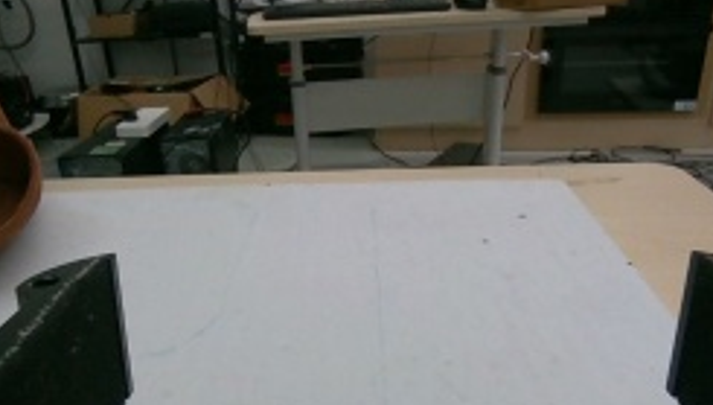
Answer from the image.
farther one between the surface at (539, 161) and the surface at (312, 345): the surface at (539, 161)
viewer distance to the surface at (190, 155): 1.80 metres
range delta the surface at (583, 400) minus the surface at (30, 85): -3.10 metres
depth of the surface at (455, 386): 0.22 metres
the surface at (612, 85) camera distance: 2.70 metres
